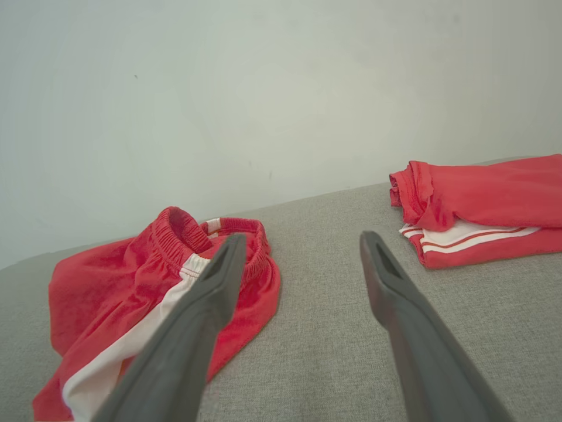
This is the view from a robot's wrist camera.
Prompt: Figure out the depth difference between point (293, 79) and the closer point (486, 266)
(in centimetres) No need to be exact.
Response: ~32 cm.

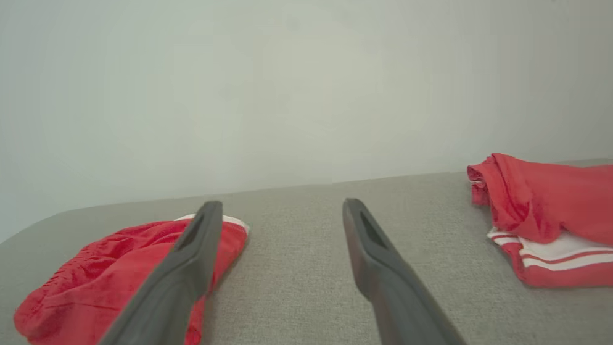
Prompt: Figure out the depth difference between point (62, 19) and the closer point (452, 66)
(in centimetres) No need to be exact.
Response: ~8 cm.

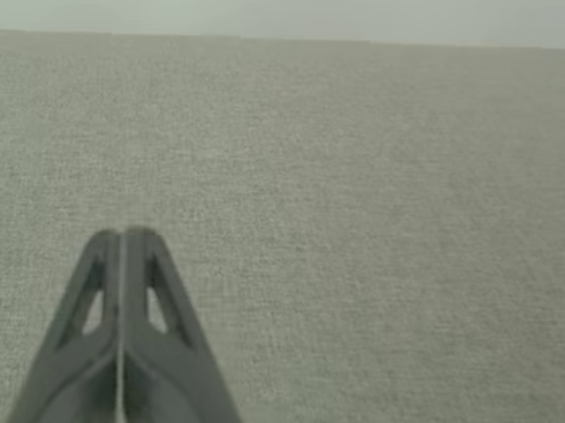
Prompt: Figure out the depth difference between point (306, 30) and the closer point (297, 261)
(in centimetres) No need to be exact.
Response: ~39 cm.

